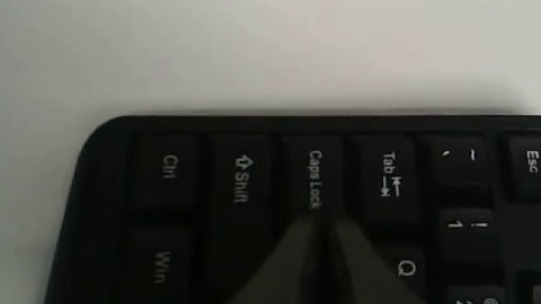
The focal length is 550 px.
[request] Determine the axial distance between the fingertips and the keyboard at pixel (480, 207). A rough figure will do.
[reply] 0.02 m
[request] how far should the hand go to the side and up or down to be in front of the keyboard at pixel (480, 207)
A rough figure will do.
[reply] Right: 0.04 m, then up: 0.01 m
